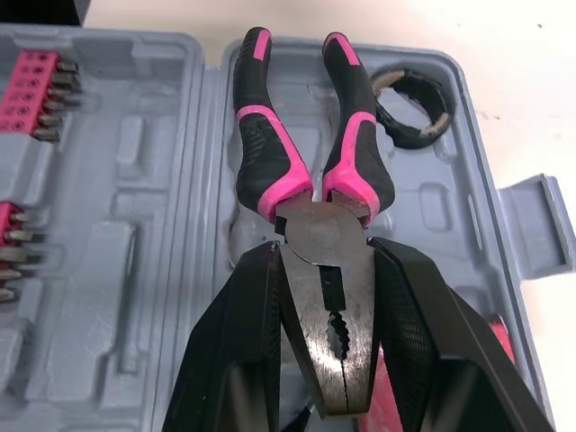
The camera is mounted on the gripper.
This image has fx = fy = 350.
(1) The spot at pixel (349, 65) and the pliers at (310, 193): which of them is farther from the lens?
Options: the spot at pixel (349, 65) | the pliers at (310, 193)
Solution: the spot at pixel (349, 65)
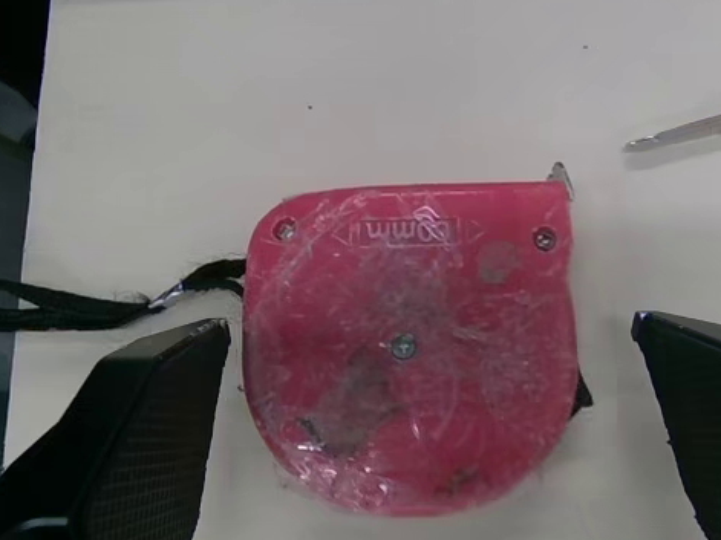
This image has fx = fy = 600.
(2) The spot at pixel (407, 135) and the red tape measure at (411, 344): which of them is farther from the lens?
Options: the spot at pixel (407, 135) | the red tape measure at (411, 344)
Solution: the spot at pixel (407, 135)
